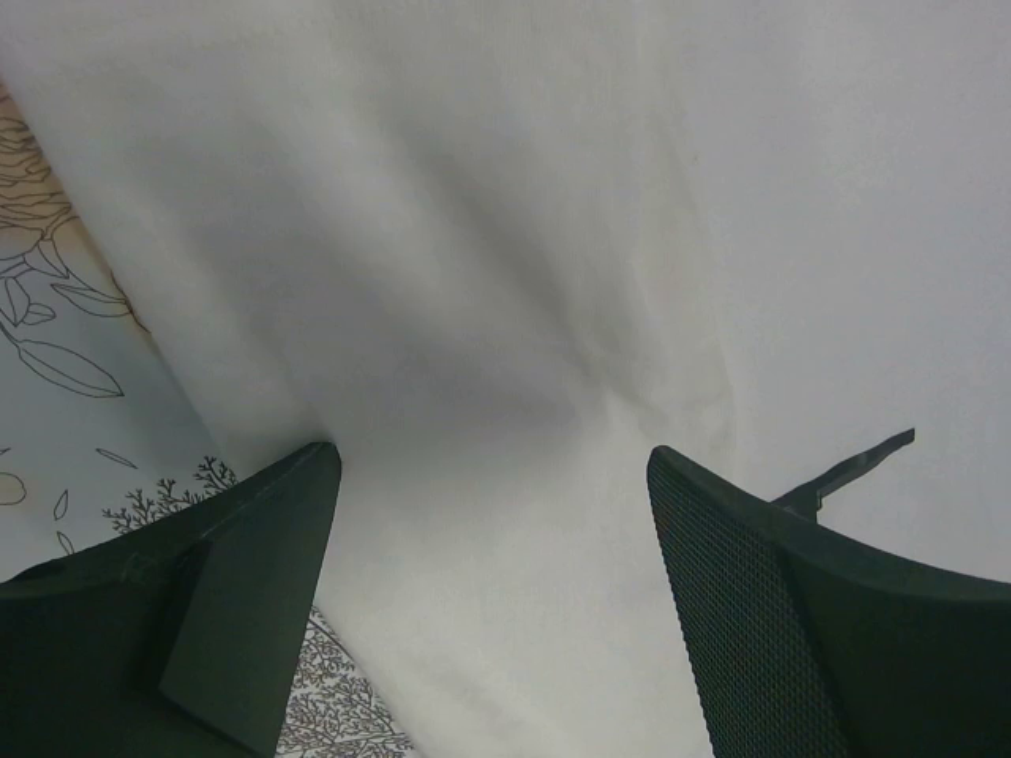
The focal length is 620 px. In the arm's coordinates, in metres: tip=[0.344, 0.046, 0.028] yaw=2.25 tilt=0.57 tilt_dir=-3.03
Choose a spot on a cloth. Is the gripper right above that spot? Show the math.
Cloth: at (398, 232)
Where the gripper would land: (470, 433)
Offset right in the image ~ -0.016 m
Offset up in the image ~ 0.052 m
Image right, in the arm's axes = (cos(yaw), sin(yaw)) = (cos(2.25), sin(2.25)) = (-0.628, 0.778)
Image up, in the arm's axes = (-sin(yaw), cos(yaw)) = (-0.778, -0.628)
Move = offset right * image right + offset up * image up = -0.016 * (-0.628, 0.778) + 0.052 * (-0.778, -0.628) = (-0.030, -0.045) m
Goal = tip + move = (0.344, 0.046) + (-0.030, -0.045) = (0.314, 0.001) m
Length of the move = sqrt((-0.030)**2 + (-0.045)**2) = 0.054 m
Lined up (within 0.02 m)? 0.054 >= 0.02, so no
